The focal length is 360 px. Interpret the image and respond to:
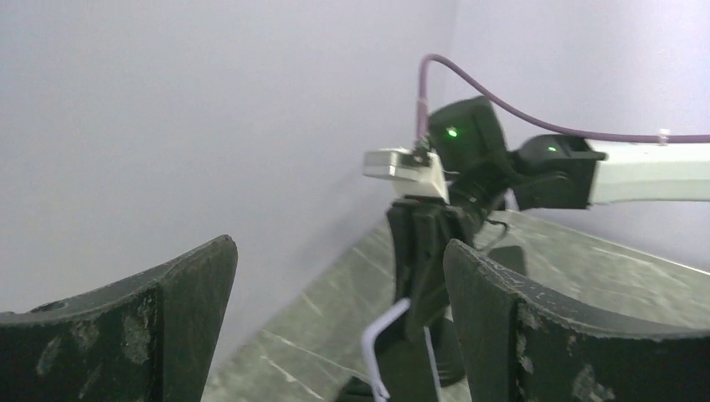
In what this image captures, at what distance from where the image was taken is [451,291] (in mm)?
138

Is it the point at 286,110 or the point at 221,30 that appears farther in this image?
the point at 286,110

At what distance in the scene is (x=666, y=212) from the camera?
71.8 cm

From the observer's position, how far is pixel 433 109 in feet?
2.778

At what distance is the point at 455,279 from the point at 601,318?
62 mm

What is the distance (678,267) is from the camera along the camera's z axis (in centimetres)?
68.0

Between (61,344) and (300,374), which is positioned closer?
(61,344)

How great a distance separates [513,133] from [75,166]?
80.0cm

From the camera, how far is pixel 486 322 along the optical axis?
0.102 meters

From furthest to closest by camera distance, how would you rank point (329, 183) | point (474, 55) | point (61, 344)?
point (474, 55) → point (329, 183) → point (61, 344)

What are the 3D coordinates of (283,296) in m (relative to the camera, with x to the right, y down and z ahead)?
(-0.112, 0.147, 0.575)

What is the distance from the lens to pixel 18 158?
0.838 ft

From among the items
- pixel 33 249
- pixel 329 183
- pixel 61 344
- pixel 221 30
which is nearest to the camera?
pixel 61 344

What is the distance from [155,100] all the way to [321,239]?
1.192ft

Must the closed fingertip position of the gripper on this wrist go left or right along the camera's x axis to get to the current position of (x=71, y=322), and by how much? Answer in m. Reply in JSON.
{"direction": "left", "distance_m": 0.045}

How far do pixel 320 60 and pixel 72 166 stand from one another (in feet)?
1.024

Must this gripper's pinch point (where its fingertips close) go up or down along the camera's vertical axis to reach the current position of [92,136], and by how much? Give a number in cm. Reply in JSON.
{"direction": "up", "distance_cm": 7.2}

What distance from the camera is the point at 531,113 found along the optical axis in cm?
77.6

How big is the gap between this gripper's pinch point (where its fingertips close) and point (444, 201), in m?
0.205

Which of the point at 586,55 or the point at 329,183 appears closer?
the point at 329,183

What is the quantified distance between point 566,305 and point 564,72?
0.781 meters

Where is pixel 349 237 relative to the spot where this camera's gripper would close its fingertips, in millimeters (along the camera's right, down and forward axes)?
(-3, 48, 552)

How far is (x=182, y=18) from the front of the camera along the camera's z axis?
32.1 cm

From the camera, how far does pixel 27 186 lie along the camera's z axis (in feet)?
0.868

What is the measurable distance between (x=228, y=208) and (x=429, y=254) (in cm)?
24.4

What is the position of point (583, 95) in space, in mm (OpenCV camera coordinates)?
(453, -214, 707)

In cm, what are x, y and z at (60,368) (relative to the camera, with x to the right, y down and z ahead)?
(-5.0, 2.8, 6.1)
